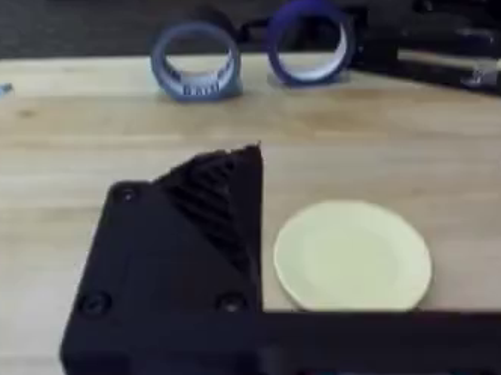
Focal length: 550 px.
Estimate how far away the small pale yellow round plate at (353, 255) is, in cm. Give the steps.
Physical span ≈ 11.6 cm
Edge pixels: (272, 256), (429, 256)
Span in the image = 429 − 272 = 157 px
Depth = focal length × physical span ÷ span in the image = 550 × 11.6 ÷ 157 = 40.6 cm
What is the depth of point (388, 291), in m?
0.39
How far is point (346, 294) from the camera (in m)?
0.39
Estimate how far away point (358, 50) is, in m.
0.64
